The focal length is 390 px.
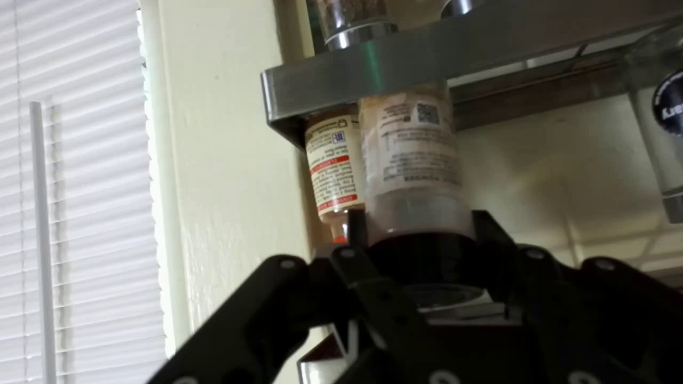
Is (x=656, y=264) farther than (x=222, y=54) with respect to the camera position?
No

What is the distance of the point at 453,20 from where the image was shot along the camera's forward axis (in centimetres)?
16.1

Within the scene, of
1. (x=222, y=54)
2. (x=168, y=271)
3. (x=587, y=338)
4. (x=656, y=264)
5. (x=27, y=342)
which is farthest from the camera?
(x=27, y=342)

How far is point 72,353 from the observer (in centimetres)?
37.5

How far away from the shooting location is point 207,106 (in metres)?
0.26

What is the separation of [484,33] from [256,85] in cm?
14.6

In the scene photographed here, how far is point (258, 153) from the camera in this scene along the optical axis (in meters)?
0.24

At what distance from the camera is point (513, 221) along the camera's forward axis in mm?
224

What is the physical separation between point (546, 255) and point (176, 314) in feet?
1.08

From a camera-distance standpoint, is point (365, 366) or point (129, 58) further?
point (129, 58)

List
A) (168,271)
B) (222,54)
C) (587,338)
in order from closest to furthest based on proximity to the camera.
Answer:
(587,338)
(222,54)
(168,271)

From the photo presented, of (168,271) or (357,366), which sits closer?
(357,366)

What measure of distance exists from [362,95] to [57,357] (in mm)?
406

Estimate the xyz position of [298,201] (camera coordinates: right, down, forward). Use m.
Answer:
(-0.027, 0.005, 0.232)

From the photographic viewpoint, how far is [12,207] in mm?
415

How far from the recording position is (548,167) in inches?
8.83

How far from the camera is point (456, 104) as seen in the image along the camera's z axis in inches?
9.30

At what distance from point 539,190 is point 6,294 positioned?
504mm

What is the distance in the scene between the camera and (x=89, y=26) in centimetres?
42.0

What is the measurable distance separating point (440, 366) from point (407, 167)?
9.0 cm

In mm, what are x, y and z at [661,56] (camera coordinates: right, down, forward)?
(153, -66, 189)

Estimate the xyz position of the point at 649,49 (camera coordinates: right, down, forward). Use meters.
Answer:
(0.149, -0.071, 0.192)

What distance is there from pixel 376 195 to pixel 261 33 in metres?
0.16
